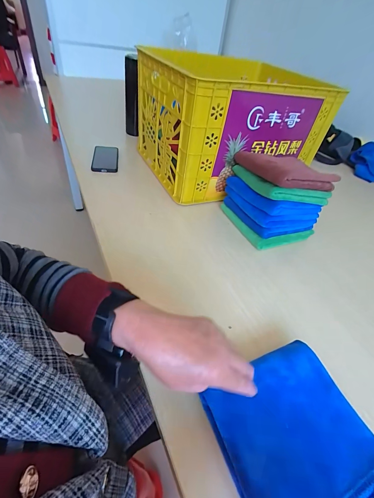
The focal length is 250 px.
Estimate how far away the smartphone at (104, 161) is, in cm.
78.6
